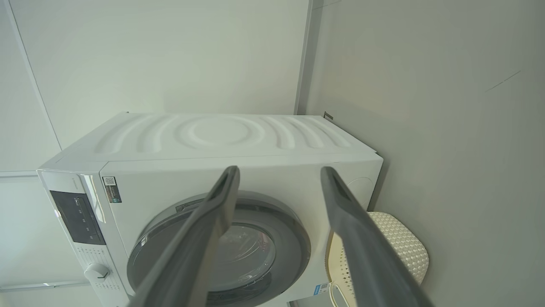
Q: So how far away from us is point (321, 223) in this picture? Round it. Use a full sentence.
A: The image puts point (321, 223) at a depth of 52 cm.
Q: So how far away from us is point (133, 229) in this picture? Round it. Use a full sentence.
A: The image puts point (133, 229) at a depth of 42 cm.
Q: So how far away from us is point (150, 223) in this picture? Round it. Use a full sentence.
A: The image puts point (150, 223) at a depth of 42 cm.
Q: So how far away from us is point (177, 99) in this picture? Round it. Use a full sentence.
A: The image puts point (177, 99) at a depth of 73 cm.
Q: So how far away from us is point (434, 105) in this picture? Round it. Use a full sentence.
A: The image puts point (434, 105) at a depth of 36 cm.
